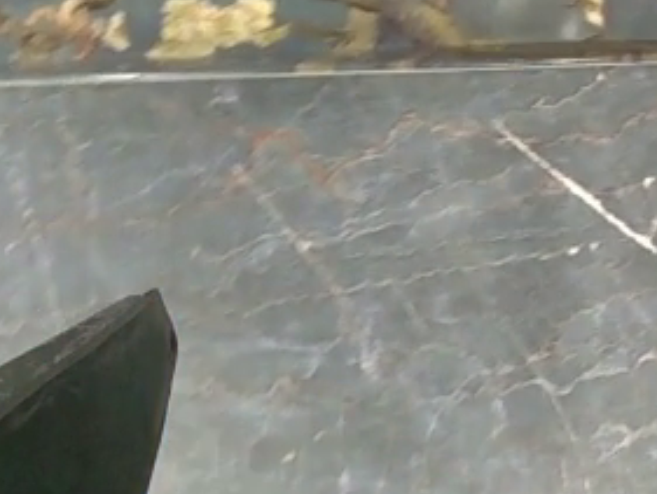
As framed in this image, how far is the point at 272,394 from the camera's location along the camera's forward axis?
33.8 cm

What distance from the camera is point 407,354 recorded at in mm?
333

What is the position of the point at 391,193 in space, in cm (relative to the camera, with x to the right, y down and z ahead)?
(2.2, -1.8, 33.9)

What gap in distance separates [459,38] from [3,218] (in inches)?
6.48

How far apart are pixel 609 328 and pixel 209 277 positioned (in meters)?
0.133

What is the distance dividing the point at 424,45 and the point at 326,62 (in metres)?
0.034

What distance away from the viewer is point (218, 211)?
346 millimetres

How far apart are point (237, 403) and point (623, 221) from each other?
0.141 meters

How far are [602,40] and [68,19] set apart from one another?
0.182 meters

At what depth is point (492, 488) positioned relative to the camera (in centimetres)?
32.5

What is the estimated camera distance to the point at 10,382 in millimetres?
112

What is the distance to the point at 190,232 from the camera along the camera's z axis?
347 millimetres

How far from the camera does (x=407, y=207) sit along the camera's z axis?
33.8 cm

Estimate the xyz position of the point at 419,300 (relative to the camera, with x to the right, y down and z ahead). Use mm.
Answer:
(31, 18, 334)

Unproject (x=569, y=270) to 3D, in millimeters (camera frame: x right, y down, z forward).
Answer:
(81, 8, 329)

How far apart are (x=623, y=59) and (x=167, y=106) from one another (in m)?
0.156

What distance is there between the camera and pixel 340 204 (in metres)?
0.341

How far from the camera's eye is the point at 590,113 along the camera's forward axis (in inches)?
13.14
